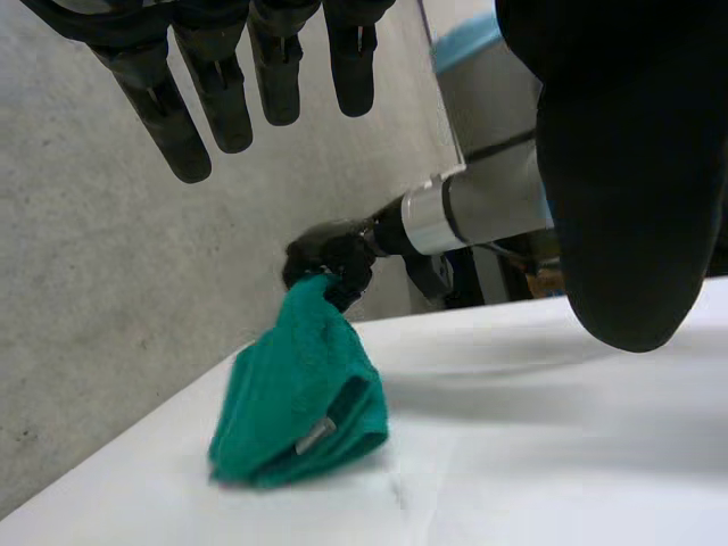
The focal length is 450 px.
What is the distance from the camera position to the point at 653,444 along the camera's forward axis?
13.48 inches

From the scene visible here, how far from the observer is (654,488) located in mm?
305

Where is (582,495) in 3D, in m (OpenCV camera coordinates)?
(0.156, 0.157, 0.318)

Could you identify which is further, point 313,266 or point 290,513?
point 313,266

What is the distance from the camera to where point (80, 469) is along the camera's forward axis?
0.610m

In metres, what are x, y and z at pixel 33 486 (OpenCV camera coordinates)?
(-0.431, 0.272, 0.575)

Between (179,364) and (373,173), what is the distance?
1.038 metres

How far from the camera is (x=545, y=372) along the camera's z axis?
1.581ft

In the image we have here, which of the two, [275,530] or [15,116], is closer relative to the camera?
[275,530]

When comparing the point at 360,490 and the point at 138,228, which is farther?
the point at 138,228

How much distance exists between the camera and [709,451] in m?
0.321

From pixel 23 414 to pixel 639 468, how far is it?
2.286 ft

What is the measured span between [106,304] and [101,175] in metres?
0.211

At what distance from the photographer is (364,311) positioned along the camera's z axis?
1.409 meters

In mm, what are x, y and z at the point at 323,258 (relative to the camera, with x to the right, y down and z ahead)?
(-45, -19, 481)

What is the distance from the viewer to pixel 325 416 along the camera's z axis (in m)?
0.407

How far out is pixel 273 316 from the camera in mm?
1036

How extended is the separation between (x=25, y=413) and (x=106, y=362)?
12.2cm

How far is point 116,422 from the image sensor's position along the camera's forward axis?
68.2 cm

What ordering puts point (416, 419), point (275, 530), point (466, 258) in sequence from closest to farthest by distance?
point (275, 530)
point (416, 419)
point (466, 258)

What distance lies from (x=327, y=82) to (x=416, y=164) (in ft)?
2.402

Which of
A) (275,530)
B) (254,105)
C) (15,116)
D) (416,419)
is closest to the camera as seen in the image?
(275,530)

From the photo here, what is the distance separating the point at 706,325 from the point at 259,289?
2.652ft
